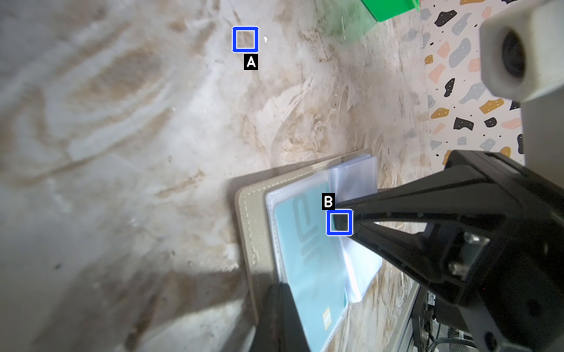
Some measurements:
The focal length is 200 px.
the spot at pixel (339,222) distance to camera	133 millimeters.
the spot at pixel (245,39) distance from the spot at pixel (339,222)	113 millimeters.
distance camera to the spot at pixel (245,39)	97 millimeters.
